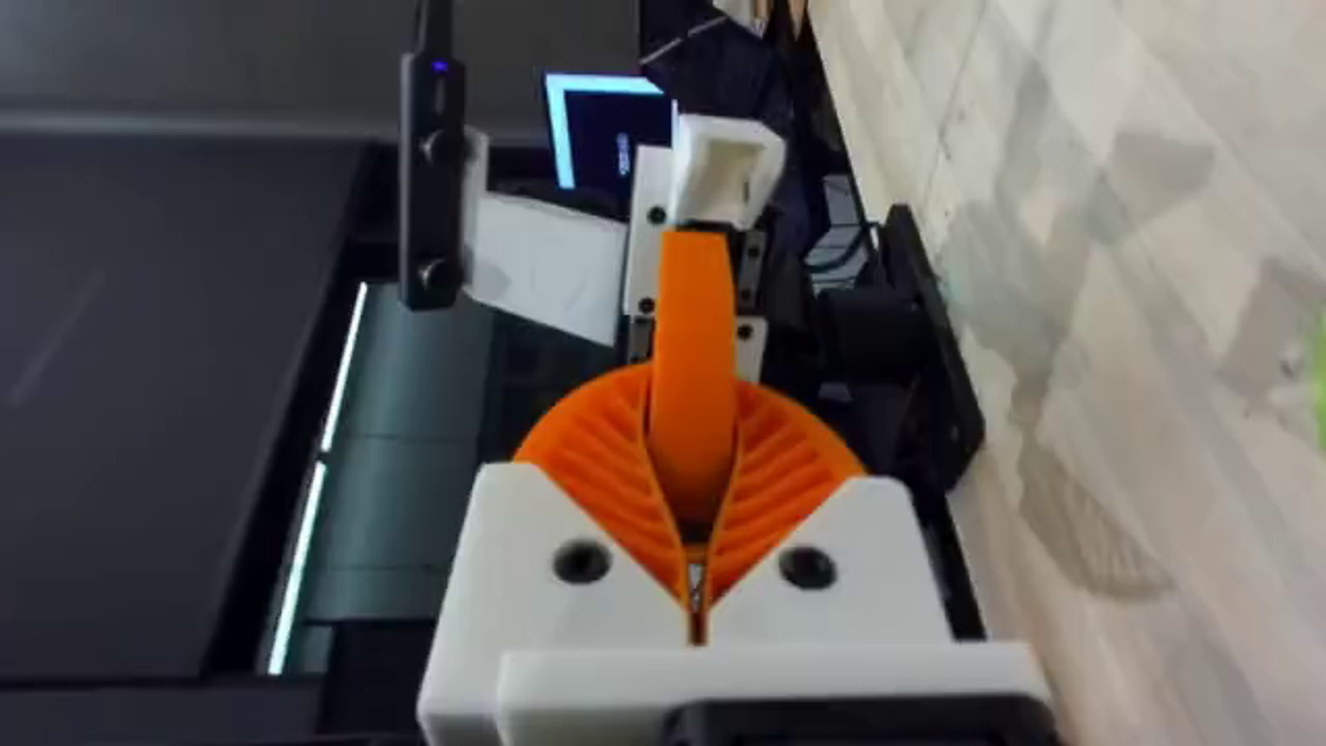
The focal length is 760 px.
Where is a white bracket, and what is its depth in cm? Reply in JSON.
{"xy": [713, 168], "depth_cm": 27.4}
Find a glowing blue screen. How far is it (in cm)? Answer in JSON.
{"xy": [612, 125], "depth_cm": 197.4}
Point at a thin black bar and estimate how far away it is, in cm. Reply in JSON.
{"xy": [431, 168], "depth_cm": 36.3}
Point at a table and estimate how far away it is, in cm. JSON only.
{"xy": [1121, 311], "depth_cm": 29.4}
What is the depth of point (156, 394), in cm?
249.9
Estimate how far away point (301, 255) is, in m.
2.997
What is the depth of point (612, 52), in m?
3.327
